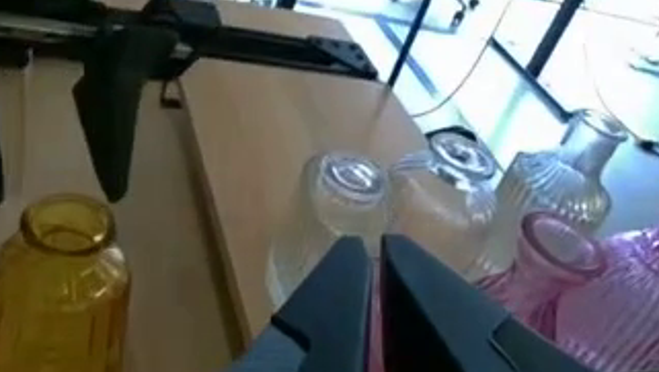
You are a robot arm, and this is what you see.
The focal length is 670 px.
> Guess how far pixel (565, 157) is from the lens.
36.7 cm.
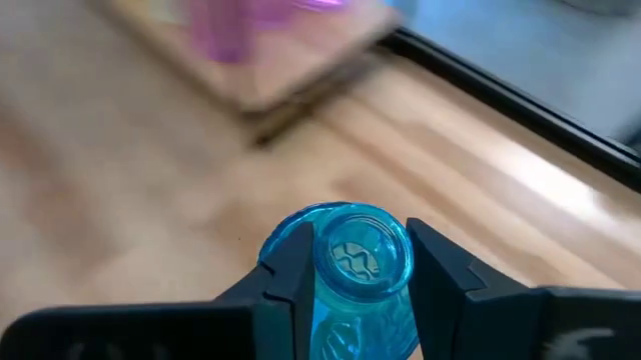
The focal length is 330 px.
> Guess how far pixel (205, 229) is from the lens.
23.4 cm.
